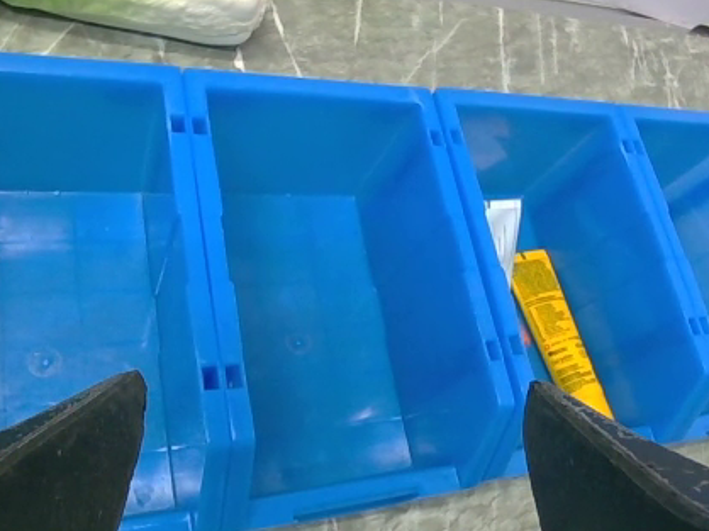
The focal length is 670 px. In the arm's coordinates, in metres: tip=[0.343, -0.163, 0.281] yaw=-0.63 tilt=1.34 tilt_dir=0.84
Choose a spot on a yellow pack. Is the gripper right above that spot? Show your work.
Yellow pack: pixel (536, 285)
Where the gripper would land: (191, 516)
Gap right in the picture: about 0.247 m
Gap up in the picture: about 0.194 m
Picture right, in the arm's axes = (cos(yaw), sin(yaw)) = (cos(-0.63), sin(-0.63)) = (0.808, -0.589)
Picture up, in the arm's axes = (-sin(yaw), cos(yaw)) = (0.589, 0.808)
Move = gap right * picture right + gap up * picture up = 0.247 * (0.808, -0.589) + 0.194 * (0.589, 0.808) = (0.314, 0.011) m
Goal = tip + move = (0.343, -0.163) + (0.314, 0.011) = (0.657, -0.152) m
Length of the move = sqrt(0.314^2 + 0.011^2) = 0.314 m
Lined up (within 0.02 m)? 0.314 >= 0.02, so no
